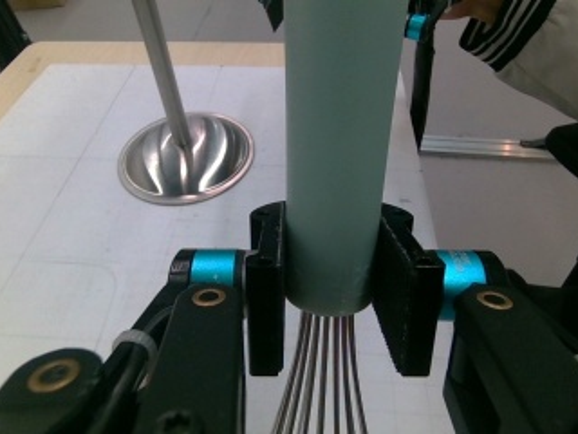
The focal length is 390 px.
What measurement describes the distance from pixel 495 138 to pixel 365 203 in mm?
1521

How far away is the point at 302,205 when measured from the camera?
0.09 meters

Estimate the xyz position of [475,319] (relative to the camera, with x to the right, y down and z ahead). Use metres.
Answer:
(0.031, 0.017, 0.064)

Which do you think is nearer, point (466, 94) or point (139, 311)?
point (139, 311)

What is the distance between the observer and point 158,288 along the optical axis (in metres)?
0.33

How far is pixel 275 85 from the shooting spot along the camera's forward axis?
517 millimetres

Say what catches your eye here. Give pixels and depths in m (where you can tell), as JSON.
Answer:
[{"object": "wires", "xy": [320, 375]}, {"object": "pale green handle", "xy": [338, 136], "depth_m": 0.078}]

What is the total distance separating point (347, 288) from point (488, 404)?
38 mm

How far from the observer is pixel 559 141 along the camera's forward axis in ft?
1.38

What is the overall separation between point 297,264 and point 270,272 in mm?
19

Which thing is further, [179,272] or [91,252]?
[91,252]

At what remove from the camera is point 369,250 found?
0.09 m

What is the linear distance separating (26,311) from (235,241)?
0.18 metres

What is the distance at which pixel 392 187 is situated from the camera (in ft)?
1.31

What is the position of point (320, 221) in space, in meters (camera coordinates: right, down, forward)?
(0.007, 0.001, 0.085)

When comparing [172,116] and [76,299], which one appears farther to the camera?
[172,116]

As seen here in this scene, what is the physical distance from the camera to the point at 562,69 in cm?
36.7

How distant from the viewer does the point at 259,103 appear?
491mm
